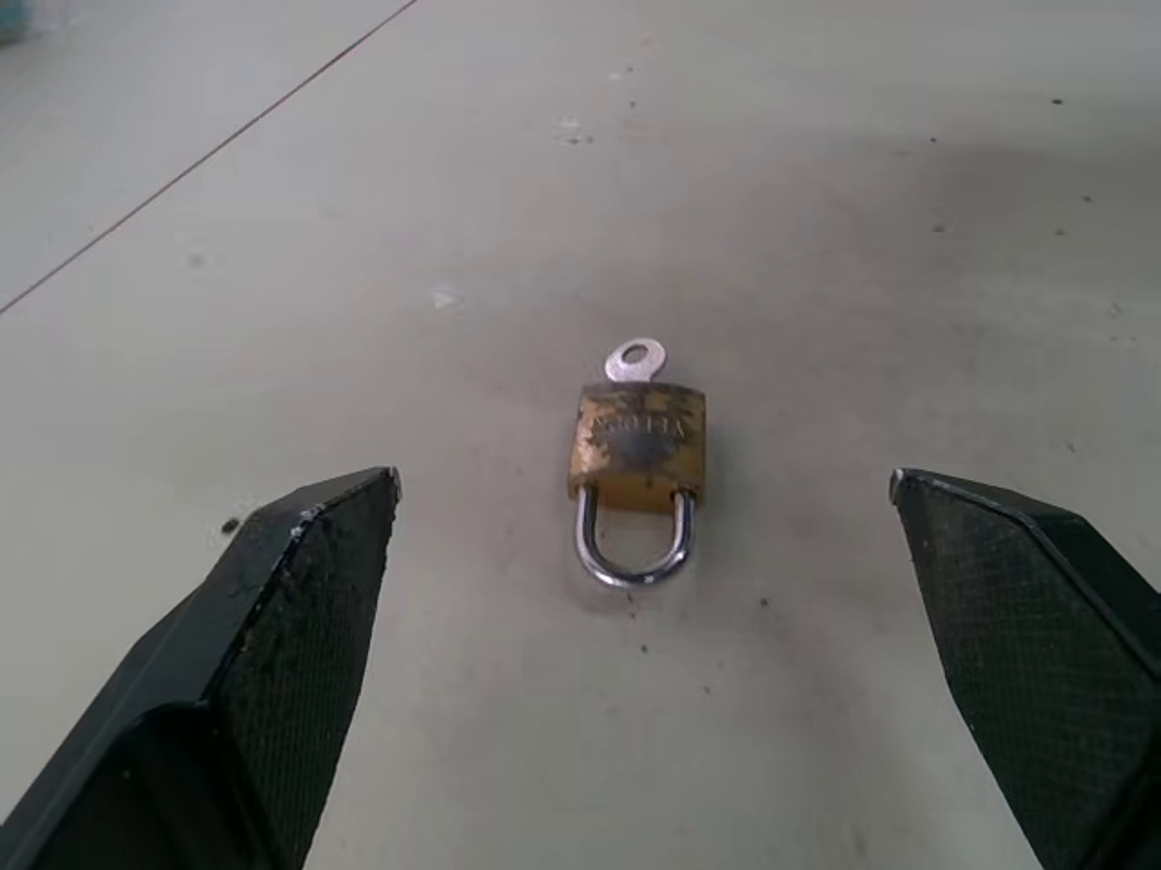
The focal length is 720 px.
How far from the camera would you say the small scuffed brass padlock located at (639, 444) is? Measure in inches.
The depth of the small scuffed brass padlock located at (639, 444) is 4.9 inches.

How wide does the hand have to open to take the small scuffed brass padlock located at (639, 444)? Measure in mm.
Width-wise, the small scuffed brass padlock located at (639, 444) comes in at 23 millimetres.

